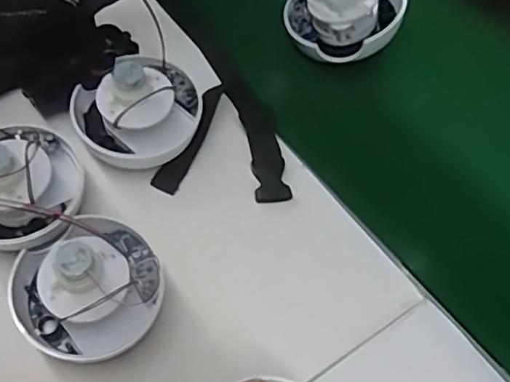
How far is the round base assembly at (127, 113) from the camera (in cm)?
48.8
